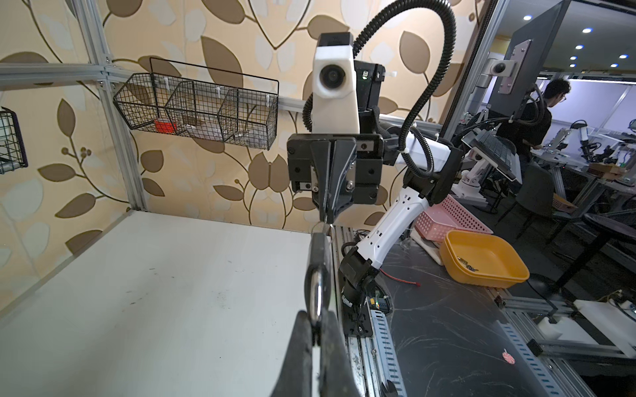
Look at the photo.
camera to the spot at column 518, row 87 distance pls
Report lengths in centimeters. around 53.9 centimeters
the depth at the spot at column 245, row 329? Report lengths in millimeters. around 508 millimeters
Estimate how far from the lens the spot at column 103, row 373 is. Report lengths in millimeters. around 404 millimeters
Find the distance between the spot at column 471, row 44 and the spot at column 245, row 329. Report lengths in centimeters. around 90.7 centimeters
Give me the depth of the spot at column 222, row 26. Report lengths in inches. around 23.3 inches
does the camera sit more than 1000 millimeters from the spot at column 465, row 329 no
